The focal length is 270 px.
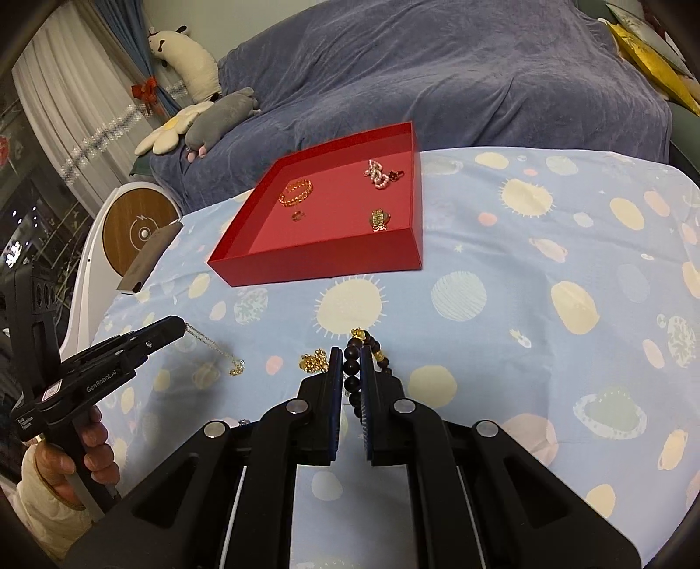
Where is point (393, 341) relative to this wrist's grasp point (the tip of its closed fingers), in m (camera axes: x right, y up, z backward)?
(0.033, -0.008, -0.077)

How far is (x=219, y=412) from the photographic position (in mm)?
217

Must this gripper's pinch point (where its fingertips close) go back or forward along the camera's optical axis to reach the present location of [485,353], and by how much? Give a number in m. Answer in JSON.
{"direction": "forward", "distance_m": 0.043}

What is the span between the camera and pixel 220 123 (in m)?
1.004

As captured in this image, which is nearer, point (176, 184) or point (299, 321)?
point (299, 321)

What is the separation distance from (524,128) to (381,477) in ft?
2.770

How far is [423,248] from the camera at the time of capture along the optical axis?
0.251 metres

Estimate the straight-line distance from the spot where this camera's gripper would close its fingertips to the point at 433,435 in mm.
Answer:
71

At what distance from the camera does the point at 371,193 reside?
1.105ft

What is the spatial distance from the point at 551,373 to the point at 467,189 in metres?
0.219

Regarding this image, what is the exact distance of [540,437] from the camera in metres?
0.119

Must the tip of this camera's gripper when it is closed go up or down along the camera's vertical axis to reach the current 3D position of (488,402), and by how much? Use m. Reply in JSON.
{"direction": "down", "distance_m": 0.042}

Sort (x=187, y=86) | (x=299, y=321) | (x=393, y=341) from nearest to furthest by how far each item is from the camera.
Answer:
(x=393, y=341) → (x=299, y=321) → (x=187, y=86)

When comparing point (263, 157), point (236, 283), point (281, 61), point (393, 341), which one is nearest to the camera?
point (393, 341)

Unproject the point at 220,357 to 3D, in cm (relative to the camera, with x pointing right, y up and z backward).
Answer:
(-14.0, -7.9, -25.9)

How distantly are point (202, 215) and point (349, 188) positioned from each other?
0.393m

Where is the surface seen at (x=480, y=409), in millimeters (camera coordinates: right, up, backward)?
(87, -83, -150)

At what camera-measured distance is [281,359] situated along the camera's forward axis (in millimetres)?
232

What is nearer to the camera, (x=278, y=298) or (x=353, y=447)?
(x=353, y=447)

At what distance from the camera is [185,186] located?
108.0cm

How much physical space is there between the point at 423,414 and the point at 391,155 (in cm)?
39.0

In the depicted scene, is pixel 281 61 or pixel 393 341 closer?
pixel 393 341

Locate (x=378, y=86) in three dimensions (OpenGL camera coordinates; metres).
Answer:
(0.091, 0.643, -0.701)

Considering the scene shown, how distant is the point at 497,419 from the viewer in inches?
5.54

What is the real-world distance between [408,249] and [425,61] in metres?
1.007

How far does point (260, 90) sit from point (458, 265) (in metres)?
1.523

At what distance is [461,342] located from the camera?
184 millimetres
